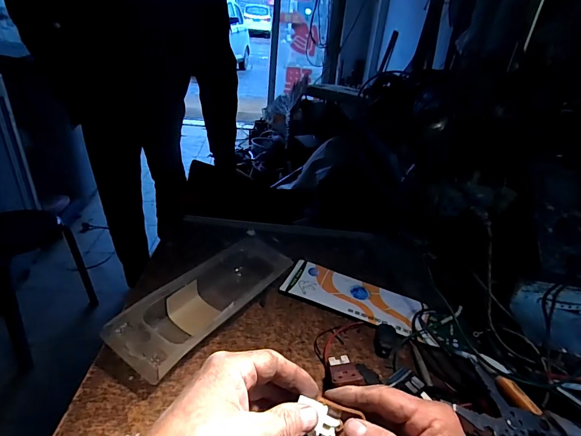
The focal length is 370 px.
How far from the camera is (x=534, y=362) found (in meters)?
0.445

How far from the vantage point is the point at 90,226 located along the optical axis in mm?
2118

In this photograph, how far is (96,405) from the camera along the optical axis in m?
0.354

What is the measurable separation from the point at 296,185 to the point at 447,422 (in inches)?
64.42

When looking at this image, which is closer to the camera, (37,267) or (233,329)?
(233,329)

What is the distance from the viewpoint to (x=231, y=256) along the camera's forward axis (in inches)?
21.13

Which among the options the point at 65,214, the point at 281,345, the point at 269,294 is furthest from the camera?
the point at 65,214

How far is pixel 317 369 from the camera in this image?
1.393 feet

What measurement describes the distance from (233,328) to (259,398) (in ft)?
0.556

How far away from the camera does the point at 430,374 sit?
1.439 ft

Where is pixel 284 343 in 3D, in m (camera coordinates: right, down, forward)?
(-0.007, 0.151, 0.450)

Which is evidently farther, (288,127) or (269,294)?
(288,127)

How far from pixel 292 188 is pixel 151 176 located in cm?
66.4

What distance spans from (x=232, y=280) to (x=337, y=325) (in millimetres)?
157

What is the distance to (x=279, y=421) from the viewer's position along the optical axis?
0.247 meters

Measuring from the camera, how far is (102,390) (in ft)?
1.206

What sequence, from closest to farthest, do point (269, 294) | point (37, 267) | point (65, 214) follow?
point (269, 294)
point (37, 267)
point (65, 214)

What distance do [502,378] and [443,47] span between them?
2202 mm

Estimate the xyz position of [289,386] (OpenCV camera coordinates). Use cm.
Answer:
(-0.1, 13.1, 28.9)

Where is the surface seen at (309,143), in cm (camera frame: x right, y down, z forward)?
(11.4, -45.1, 224.4)

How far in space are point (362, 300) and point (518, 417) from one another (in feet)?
0.736

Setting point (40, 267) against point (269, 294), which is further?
point (40, 267)

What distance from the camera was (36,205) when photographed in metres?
1.775
